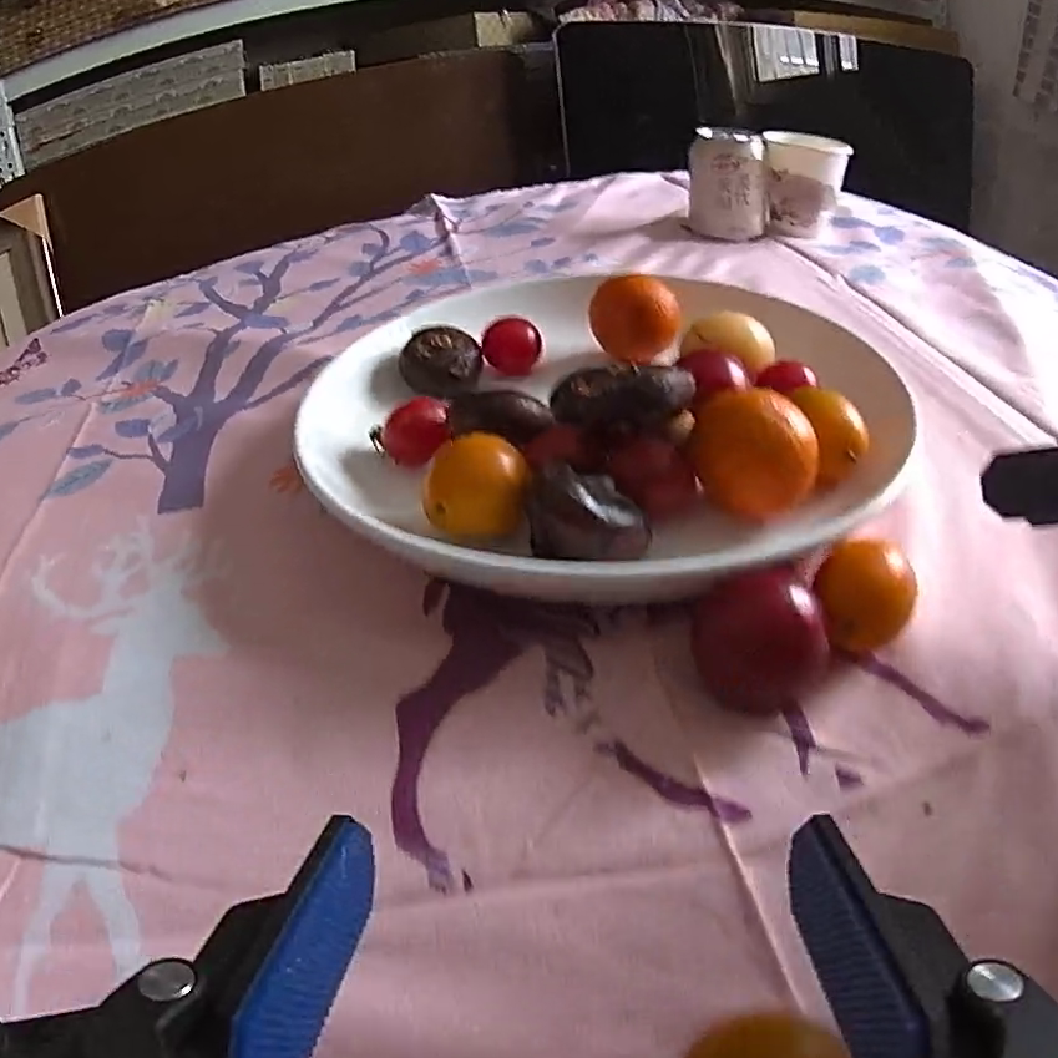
Would a depth camera at this viewpoint give the red fruit seen at (760, 624) a greater depth reading than the paper cup?
no
In a per-half count of items, which half's total, right or left, does the paper cup add to?
right
Moving straight from the camera at a steady speed, which of the paper cup or the red fruit seen at (760, 624) would be reached sooner?
the red fruit
